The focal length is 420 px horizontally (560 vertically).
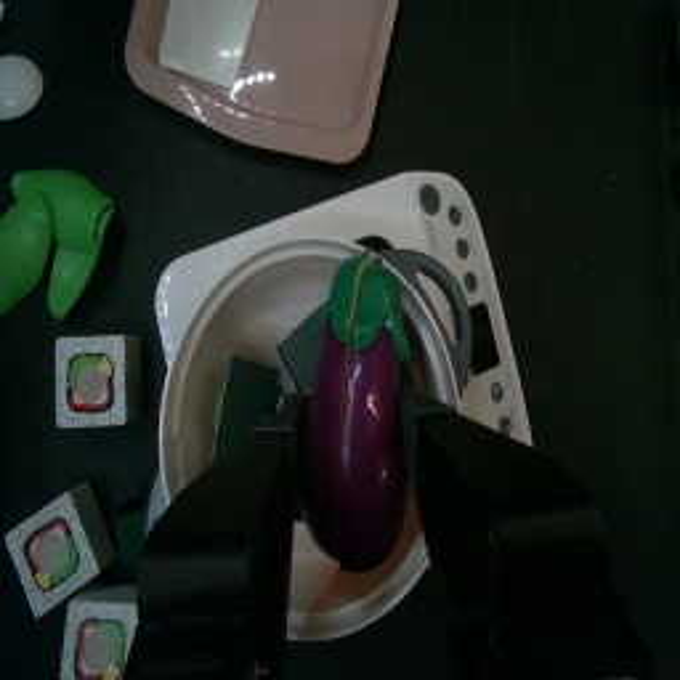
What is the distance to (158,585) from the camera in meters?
0.069

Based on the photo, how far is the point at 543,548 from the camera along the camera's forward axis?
0.072 metres

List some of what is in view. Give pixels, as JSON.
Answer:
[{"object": "white stove", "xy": [474, 266]}, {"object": "purple eggplant", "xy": [362, 439]}, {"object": "white pan", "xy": [229, 320]}]

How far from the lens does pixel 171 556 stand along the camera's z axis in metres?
0.070

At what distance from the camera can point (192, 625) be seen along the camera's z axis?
0.227ft
